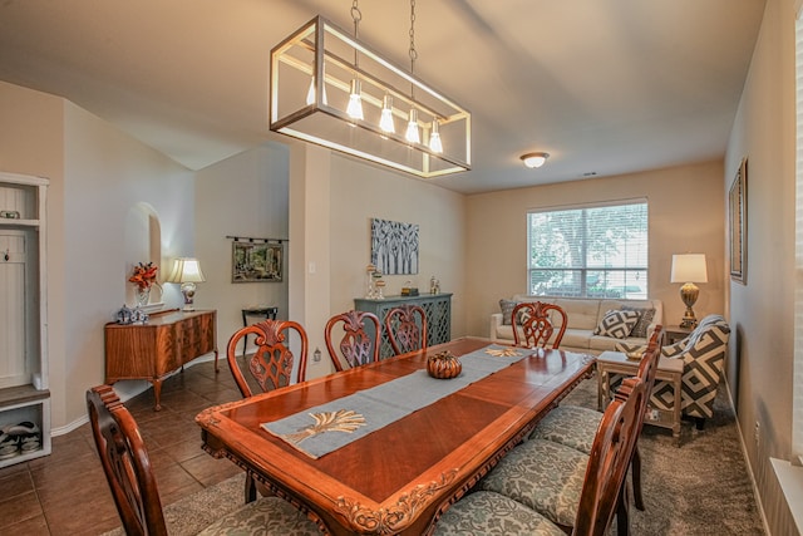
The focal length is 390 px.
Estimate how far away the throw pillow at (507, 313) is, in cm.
555.7
